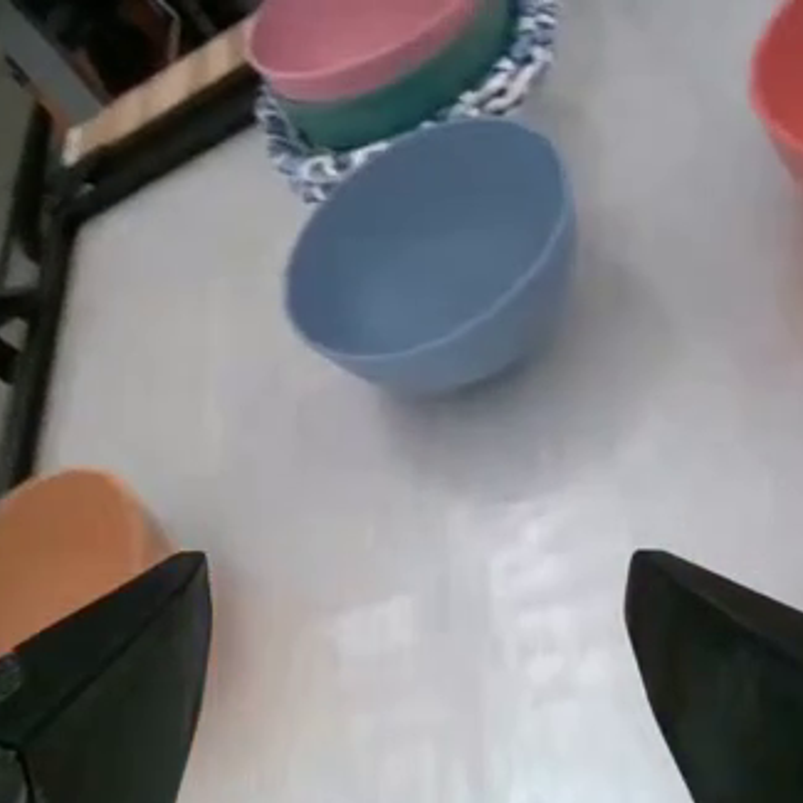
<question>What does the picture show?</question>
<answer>A gripper's dark fingers are above a white table with several colorful bowls on it.</answer>
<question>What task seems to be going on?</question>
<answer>The gripper seems to be stacking the bowls.</answer>
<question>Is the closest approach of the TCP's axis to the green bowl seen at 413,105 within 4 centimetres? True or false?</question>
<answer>False</answer>
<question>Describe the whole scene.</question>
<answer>A blue bowl sits on a shiny white table, with a pink bowl stacked in a green one on a blue and white woven mat behind it. An orange bowl is partly visible at the left and a red one at the right edge. Two dark gripper fingers reach in from the bottom corners, and a dark frame runs along the table's left side.</answer>
